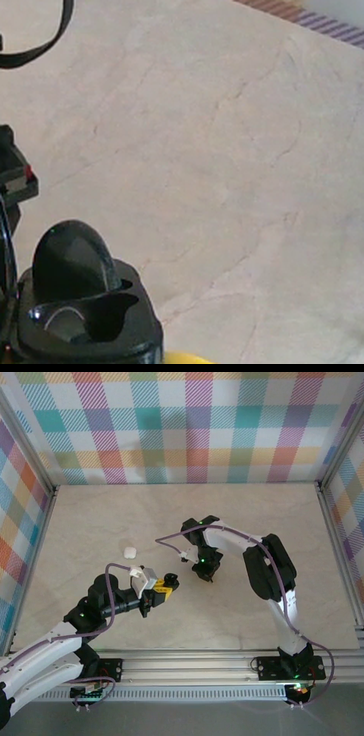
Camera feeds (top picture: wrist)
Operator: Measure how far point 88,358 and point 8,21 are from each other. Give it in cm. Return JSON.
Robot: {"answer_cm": 50.7}
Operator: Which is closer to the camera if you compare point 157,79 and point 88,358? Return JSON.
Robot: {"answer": "point 88,358"}
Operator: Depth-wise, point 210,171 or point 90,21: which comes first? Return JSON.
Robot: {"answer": "point 210,171"}
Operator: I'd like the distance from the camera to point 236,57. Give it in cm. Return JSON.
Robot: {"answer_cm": 57.6}
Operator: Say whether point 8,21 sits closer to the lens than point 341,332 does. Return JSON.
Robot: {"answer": false}
